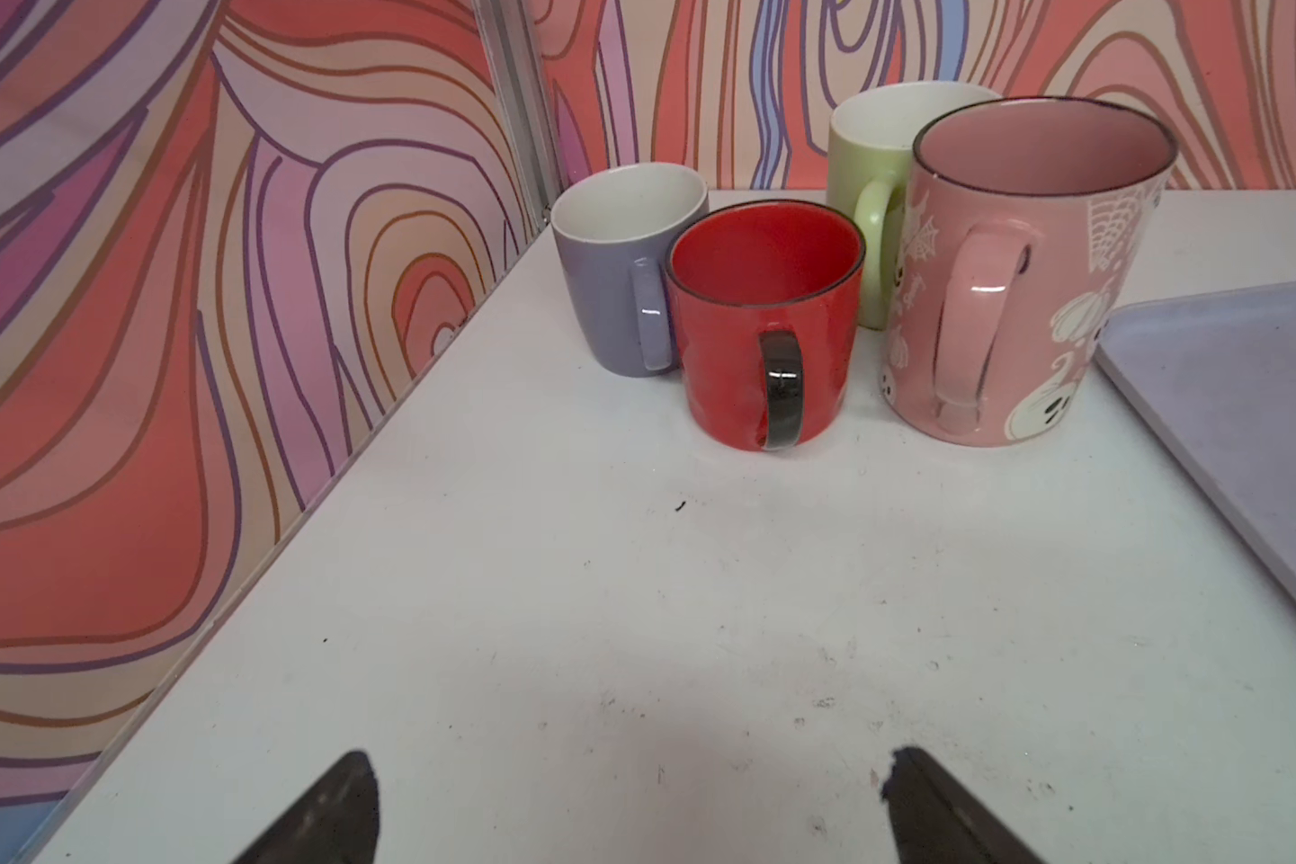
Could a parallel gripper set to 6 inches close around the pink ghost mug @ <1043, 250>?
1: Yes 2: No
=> 1: Yes
